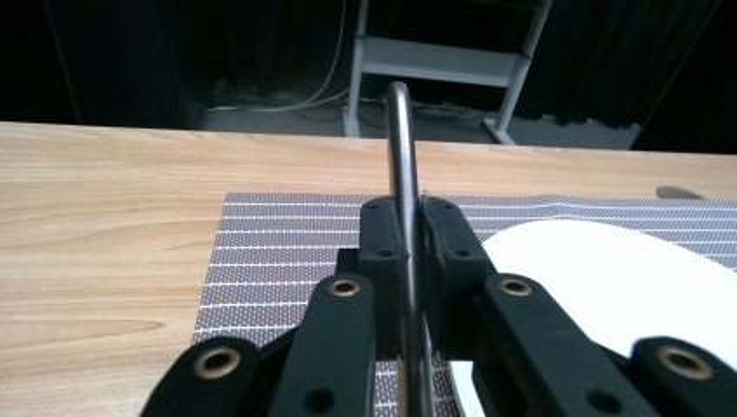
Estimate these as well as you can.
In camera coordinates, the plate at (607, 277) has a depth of 0.214 meters.
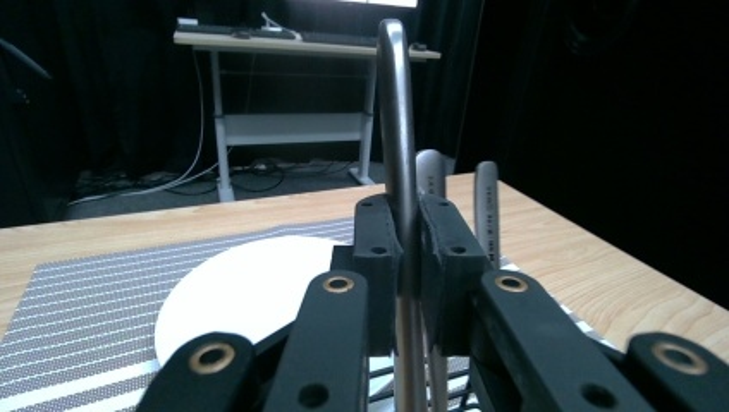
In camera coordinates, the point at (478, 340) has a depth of 0.072 meters.
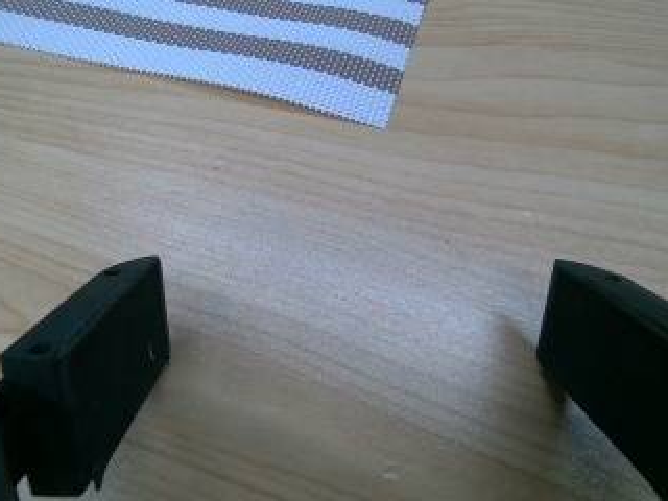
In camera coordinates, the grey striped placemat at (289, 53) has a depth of 0.147 meters.
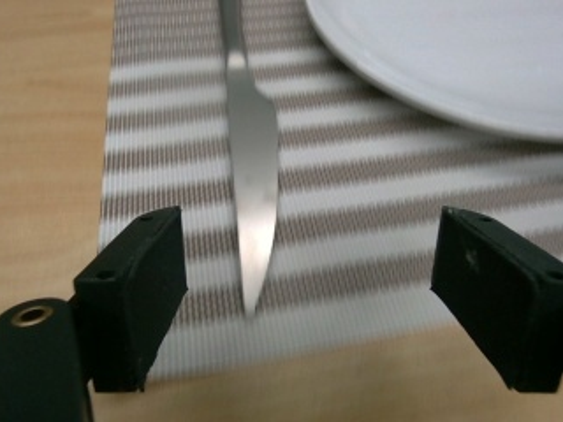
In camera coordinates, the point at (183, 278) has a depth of 0.106 meters.
